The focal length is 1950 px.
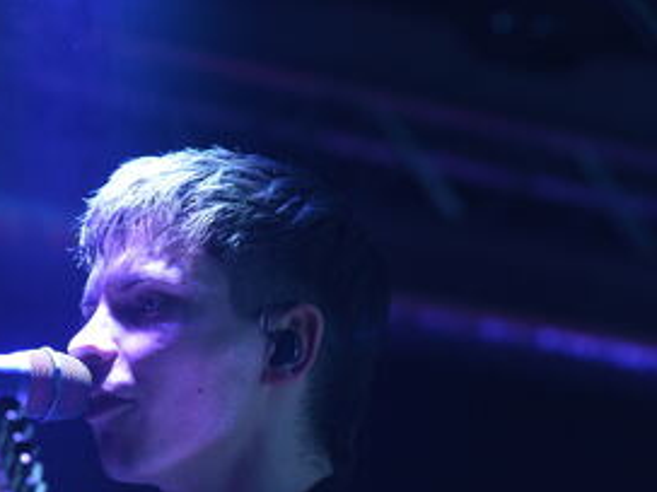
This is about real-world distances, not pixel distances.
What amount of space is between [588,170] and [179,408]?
5928 mm

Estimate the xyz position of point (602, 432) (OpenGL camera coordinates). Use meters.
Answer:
(1.25, -0.86, -9.02)

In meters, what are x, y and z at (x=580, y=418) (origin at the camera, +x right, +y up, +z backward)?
(1.15, -0.79, -8.97)

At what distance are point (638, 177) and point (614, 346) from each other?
3.61 feet

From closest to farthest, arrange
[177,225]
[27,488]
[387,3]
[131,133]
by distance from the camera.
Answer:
[27,488] < [177,225] < [131,133] < [387,3]

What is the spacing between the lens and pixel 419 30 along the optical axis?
834 cm

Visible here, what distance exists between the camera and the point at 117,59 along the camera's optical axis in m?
7.35

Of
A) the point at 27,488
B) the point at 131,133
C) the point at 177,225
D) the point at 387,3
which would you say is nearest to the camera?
the point at 27,488

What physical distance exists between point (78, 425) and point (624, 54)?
4.28m

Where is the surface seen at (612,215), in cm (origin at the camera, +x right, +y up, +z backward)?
(125, 13, -872)

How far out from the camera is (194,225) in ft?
9.83

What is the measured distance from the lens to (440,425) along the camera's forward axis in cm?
856

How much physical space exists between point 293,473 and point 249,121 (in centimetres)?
502

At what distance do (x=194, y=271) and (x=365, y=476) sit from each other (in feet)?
15.6

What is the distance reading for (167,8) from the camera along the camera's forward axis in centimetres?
759

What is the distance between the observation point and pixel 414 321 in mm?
7770

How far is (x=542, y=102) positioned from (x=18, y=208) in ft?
8.88

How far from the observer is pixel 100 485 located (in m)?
5.02

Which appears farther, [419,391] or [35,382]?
[419,391]

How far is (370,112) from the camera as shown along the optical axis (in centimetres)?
812

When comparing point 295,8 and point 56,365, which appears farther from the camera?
point 295,8

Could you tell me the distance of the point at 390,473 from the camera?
8.10m

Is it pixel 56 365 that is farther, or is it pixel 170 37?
pixel 170 37
